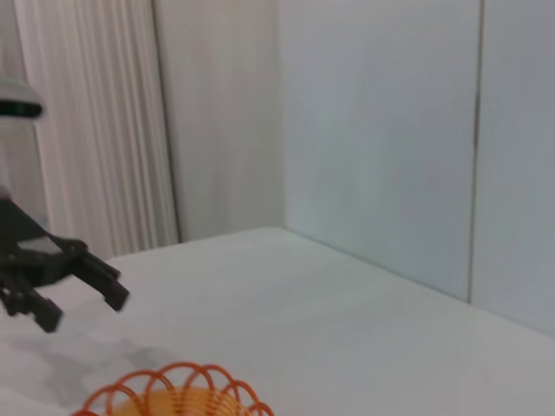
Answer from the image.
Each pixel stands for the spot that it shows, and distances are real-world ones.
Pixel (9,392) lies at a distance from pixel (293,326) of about 263 mm.
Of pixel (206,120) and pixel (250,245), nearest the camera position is pixel (250,245).
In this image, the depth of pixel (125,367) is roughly 481 mm.
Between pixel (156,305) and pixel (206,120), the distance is 1044 mm.
